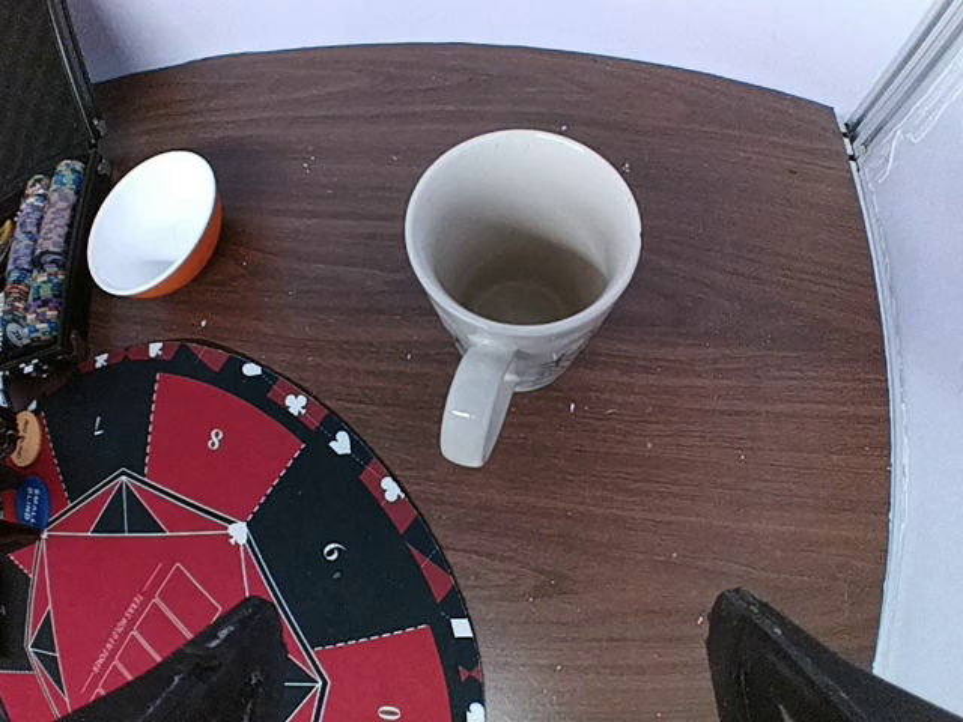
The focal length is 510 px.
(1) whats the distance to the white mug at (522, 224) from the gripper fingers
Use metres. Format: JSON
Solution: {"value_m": 0.210}
